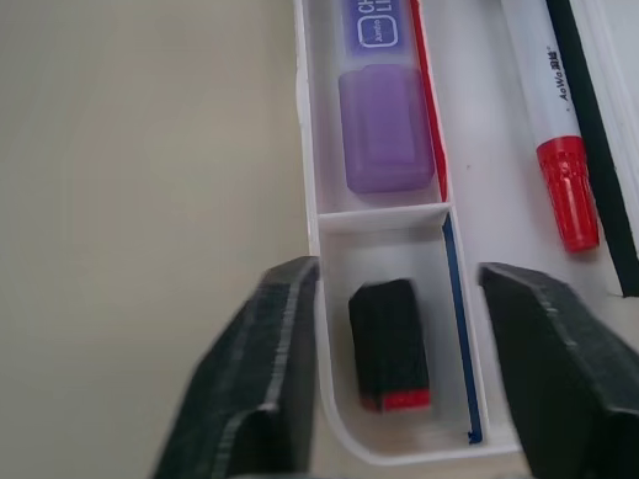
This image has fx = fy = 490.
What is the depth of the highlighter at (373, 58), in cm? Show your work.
Actual size ≈ 2.4 cm
Edges: (337, 62), (416, 54)
Size in the image = √((416 - 337)² + (62 - 54)²) = 79 px
Depth = focal length × actual size / size in the image = 490 × 2.4 / 79 = 14.9 cm
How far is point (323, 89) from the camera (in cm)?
15.6
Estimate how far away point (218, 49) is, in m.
0.160
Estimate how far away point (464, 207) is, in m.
0.144
